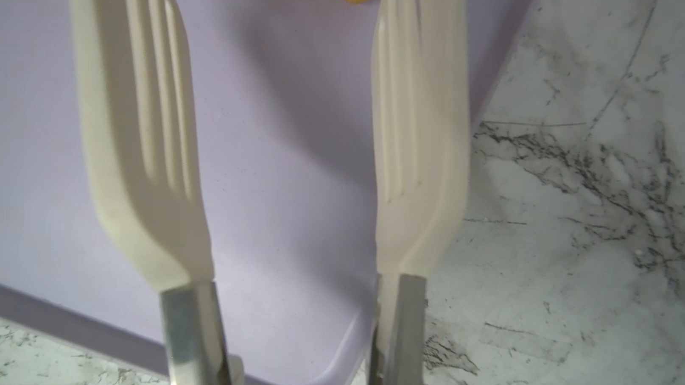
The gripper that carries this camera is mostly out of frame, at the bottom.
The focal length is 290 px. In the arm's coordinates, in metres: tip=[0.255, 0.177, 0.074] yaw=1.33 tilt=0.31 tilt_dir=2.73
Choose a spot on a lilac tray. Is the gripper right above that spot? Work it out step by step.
Lilac tray: pixel (15, 252)
Where the gripper would land: (301, 302)
Error right in the image ~ -0.141 m
Error up in the image ~ 0.028 m
Image right, in the arm's axes = (cos(yaw), sin(yaw)) = (cos(1.33), sin(1.33)) = (0.238, 0.971)
Image up, in the arm's axes = (-sin(yaw), cos(yaw)) = (-0.971, 0.238)
Move = error right * image right + error up * image up = -0.141 * (0.238, 0.971) + 0.028 * (-0.971, 0.238) = (-0.061, -0.130) m
Target = tip + move = (0.255, 0.177) + (-0.061, -0.130) = (0.194, 0.047) m
Distance to move = sqrt((-0.061)**2 + (-0.130)**2) = 0.144 m
Lined up (within 0.02 m)? 0.144 >= 0.02, so no
